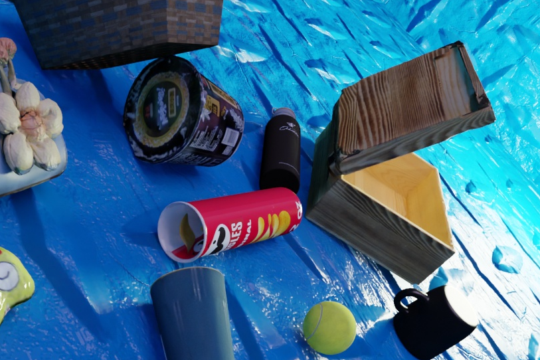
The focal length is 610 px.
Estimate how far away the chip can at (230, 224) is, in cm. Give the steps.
Edges: (158, 235), (302, 214)
Real size across the view ≈ 18.4 cm
Size in pixels = sqrt((302 - 158)^2 + (235 - 214)^2) = 146 px
Distance = focal length * real size / size in pixels = 610 * 18.4 / 146 = 76.9 cm
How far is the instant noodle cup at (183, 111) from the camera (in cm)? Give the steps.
Edges: (123, 112), (242, 113)
Real size across the view ≈ 15.6 cm
Size in pixels = sqrt((242 - 123)^2 + (113 - 112)^2) = 119 px
Distance = focal length * real size / size in pixels = 610 * 15.6 / 119 = 80.0 cm
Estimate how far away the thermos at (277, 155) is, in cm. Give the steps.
Edges: (286, 107), (278, 187)
Real size across the view ≈ 13.0 cm
Size in pixels = sqrt((286 - 278)^2 + (187 - 107)^2) = 80 px
Distance = focal length * real size / size in pixels = 610 * 13.0 / 80 = 99.1 cm
